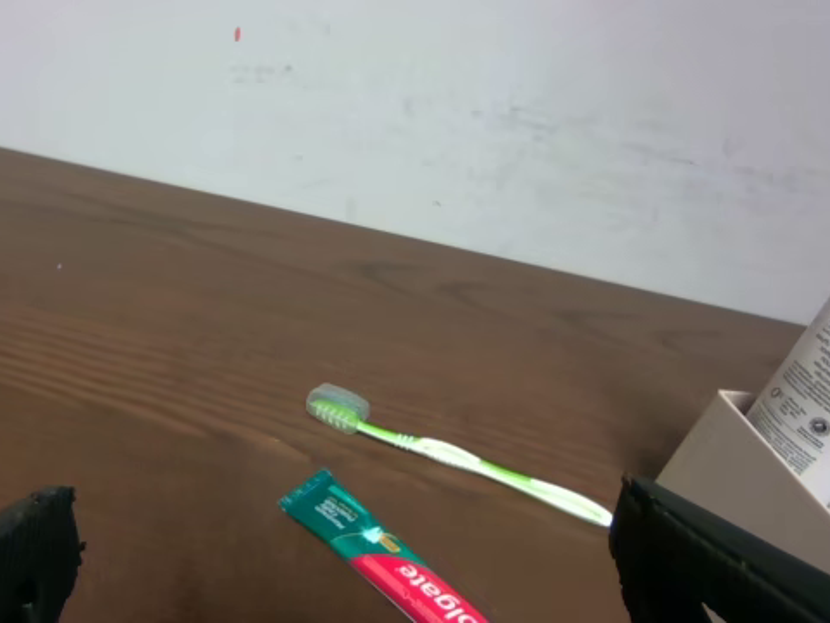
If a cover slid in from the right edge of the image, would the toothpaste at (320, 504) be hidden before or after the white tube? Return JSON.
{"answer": "after"}
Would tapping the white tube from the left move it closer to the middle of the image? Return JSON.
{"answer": "no"}
